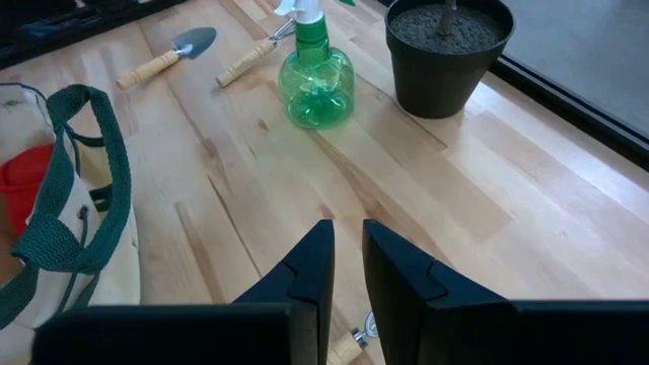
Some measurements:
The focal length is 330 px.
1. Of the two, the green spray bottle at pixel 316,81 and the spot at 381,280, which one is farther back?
the green spray bottle at pixel 316,81
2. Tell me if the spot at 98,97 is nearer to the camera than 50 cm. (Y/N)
Y
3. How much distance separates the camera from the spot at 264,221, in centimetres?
32.0 cm
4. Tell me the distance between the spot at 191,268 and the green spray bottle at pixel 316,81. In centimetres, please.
22.2 cm
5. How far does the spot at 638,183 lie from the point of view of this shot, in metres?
0.305 m
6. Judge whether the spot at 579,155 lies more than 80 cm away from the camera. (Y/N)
N
